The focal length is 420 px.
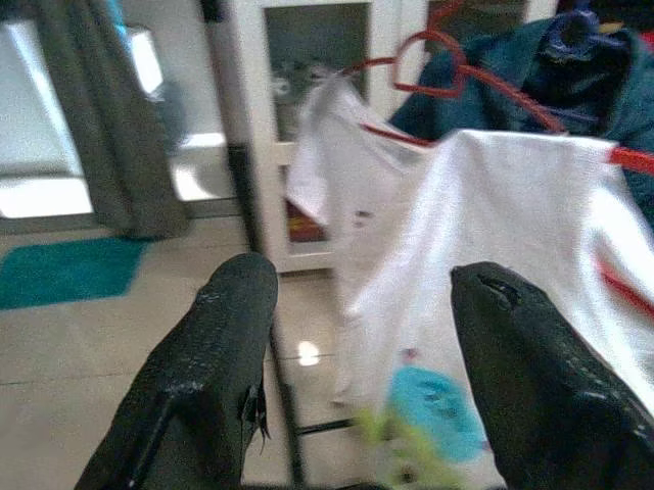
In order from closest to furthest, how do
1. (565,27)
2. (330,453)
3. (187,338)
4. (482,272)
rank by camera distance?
(187,338) < (482,272) < (565,27) < (330,453)

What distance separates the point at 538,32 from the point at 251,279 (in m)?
0.434

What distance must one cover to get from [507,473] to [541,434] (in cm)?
1.3

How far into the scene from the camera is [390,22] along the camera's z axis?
881 millimetres

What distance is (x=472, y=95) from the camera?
1.453ft

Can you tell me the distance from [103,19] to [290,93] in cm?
50.5

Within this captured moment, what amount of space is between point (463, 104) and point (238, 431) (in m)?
0.450

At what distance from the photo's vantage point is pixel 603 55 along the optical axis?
39.1cm

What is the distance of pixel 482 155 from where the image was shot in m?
0.280

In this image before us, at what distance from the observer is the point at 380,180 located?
0.490 m

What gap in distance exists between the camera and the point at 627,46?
0.380 meters

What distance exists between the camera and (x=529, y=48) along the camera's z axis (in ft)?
1.302

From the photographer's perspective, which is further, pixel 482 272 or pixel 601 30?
pixel 601 30

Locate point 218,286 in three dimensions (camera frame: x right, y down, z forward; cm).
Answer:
(-2.1, 0.8, 7.7)

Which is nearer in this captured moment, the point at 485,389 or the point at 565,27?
the point at 485,389

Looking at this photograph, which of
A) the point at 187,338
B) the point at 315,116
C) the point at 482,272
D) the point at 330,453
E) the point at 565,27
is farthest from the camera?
the point at 330,453

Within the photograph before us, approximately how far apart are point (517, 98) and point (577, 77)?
69 mm

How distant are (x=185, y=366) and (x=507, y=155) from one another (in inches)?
10.20

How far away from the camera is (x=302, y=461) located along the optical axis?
83.5 cm

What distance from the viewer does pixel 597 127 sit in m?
0.413

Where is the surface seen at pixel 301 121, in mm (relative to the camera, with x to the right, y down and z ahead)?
(-39, -161, 547)

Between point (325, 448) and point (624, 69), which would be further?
point (325, 448)

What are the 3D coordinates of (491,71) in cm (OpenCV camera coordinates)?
(16.3, -17.6, 42.3)
